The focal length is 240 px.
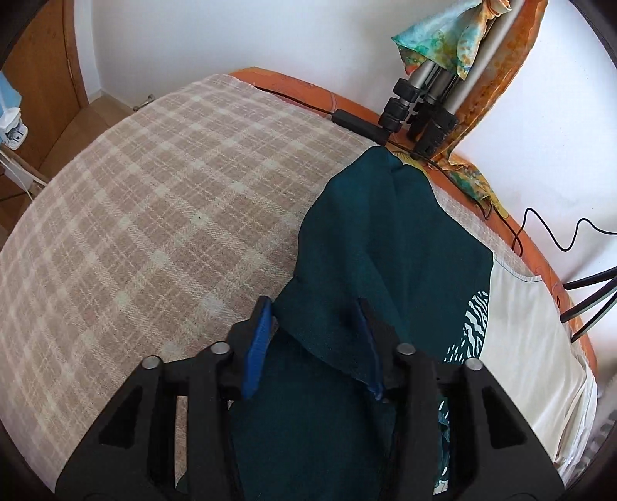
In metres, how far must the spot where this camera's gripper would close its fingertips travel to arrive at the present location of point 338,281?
0.021

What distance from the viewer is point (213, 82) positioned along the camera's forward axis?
9.80 inches

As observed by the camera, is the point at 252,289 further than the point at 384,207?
No

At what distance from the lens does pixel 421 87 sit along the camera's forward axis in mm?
190

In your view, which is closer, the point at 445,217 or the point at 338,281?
the point at 338,281

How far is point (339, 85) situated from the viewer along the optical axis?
28.5cm

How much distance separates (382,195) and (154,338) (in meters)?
0.178

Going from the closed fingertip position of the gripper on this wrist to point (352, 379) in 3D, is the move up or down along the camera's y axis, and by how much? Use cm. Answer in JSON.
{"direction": "down", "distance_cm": 3.7}

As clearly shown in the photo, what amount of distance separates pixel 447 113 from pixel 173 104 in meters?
0.305

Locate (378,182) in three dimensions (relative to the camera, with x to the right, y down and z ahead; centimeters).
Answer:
(5.2, -4.7, 17.2)

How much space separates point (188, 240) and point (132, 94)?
93.3cm

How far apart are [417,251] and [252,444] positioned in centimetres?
16.4

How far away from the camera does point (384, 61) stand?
8.84 inches

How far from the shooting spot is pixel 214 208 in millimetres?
157

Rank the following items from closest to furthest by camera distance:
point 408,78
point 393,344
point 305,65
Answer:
point 393,344 < point 408,78 < point 305,65

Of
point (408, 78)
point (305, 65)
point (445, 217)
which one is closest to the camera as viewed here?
point (445, 217)

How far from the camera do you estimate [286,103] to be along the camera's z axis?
0.244 meters

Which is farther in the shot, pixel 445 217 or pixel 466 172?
pixel 466 172

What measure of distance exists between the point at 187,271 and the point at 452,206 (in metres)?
0.247

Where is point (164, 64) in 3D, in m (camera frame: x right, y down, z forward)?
(-0.382, -0.470, 0.402)

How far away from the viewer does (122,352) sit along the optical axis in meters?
0.097

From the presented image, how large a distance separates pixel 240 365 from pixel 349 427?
0.082 meters

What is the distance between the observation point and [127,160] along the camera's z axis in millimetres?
164

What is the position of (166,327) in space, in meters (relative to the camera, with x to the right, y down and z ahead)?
(-0.083, 0.048, 0.112)

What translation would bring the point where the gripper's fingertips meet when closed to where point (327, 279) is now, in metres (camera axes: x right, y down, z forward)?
(0.009, -0.017, 0.001)

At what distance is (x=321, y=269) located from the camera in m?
0.133

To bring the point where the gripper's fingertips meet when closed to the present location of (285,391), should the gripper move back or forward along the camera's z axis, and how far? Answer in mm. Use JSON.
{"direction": "back", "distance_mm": 24}
